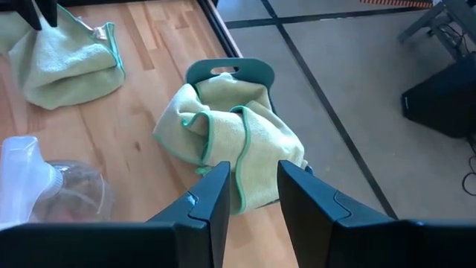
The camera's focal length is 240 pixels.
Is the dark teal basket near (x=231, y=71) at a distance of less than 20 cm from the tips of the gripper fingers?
no
